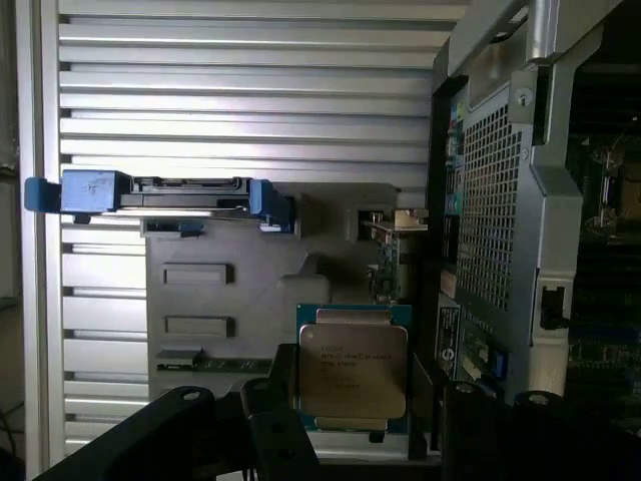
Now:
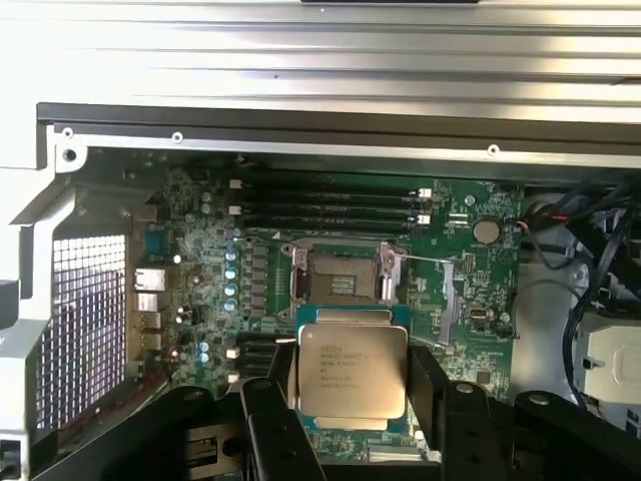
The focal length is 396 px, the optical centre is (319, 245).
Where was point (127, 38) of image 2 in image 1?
out of view
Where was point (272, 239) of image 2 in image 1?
[581, 146]
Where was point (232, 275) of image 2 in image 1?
hidden
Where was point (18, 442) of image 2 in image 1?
[562, 290]
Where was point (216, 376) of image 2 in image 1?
hidden
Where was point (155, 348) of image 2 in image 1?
hidden
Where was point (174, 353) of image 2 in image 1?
hidden
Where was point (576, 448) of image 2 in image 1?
on the gripper
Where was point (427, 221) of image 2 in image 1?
out of view
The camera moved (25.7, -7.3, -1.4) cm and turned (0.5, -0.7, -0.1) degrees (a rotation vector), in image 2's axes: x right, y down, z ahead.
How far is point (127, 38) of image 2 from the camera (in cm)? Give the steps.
In image 1: out of view, so can't triangulate
Estimated depth ≈ 17.1 cm
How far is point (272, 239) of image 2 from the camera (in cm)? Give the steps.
In image 1: (581, 146)
Lens distortion: small
With the camera's turn undone = (581, 146) rotated by (-0.5, 0.7, 0.1) degrees = (588, 149)
Disparity in x = 588 - 272 = 316 px
Pixels from centre = 588 - 319 = 269 px
Depth = (focal length * move right - pixels from centre * move ahead) / disparity = (396 * 25.7 - 269 * (-1.4)) / 316 = (10177.2 - (-376.6)) / 316 = 10553.8 / 316 = 33.4 cm
